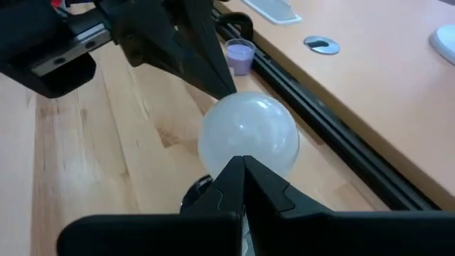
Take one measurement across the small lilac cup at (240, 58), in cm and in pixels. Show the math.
Actual size ≈ 6.7 cm
Edge pixels: (240, 38), (240, 75)
Size in pixels = 75 - 38 = 37 px
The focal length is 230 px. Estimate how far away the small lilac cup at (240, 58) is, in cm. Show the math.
Distance from the camera = focal length * actual size / size in pixels = 230 * 6.7 / 37 = 41.6 cm
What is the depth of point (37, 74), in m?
0.14
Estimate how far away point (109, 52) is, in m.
0.42
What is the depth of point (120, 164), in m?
0.26
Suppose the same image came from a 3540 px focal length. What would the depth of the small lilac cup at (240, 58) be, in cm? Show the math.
Distance from the camera = focal length * actual size / size in pixels = 3540 * 6.7 / 37 = 641.0 cm
